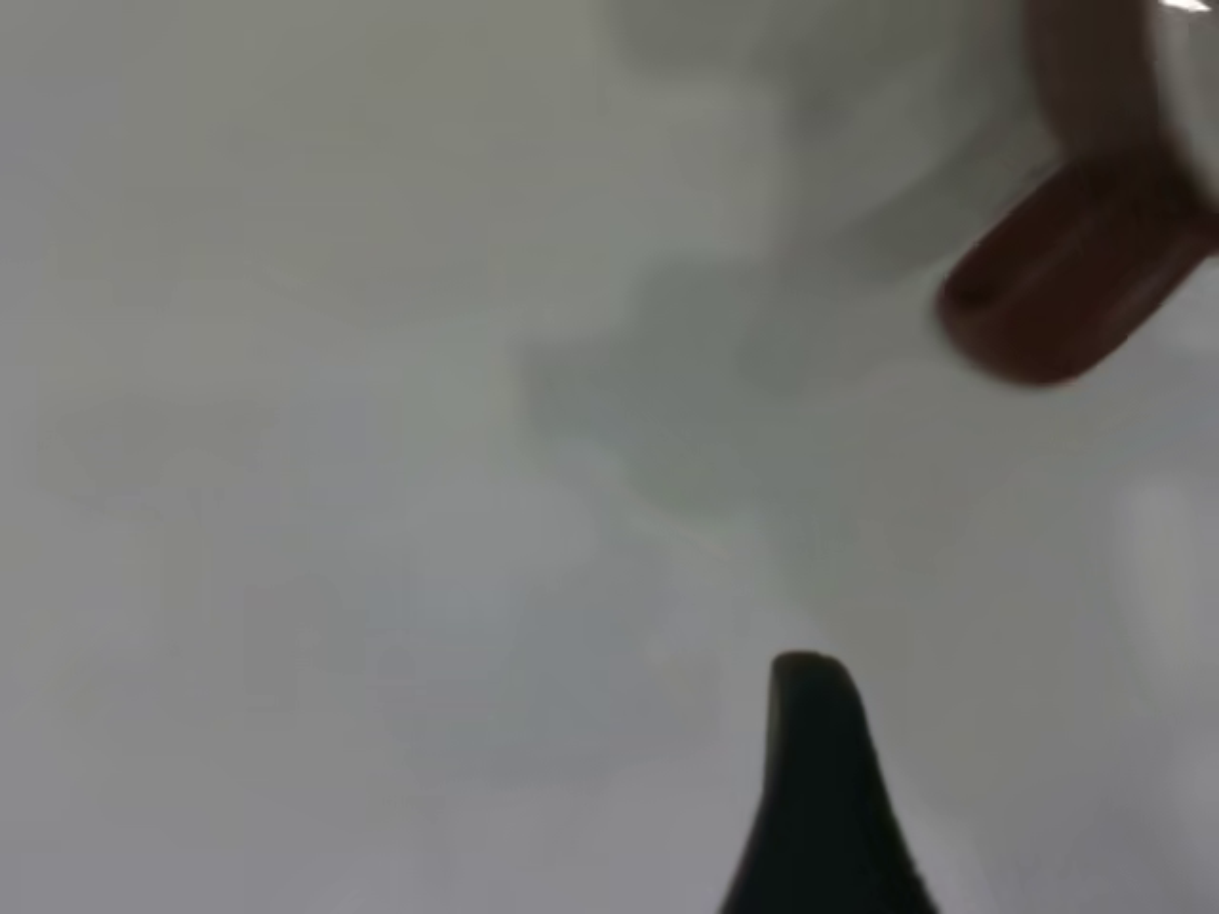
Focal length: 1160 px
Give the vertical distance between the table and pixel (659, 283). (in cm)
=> approx. 0.0 cm
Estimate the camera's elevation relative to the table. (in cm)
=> approx. 25.9 cm
